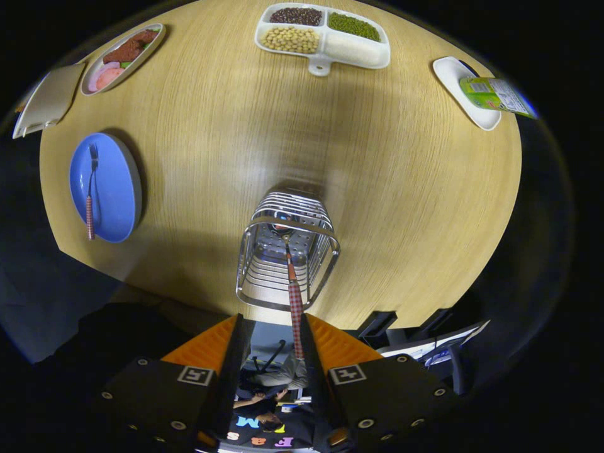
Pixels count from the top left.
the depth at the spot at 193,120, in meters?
0.183

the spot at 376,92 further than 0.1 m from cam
Yes.

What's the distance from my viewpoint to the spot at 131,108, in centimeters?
16.1

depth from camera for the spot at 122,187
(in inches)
8.3

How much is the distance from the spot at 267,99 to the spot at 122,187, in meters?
0.244

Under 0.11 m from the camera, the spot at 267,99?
No.

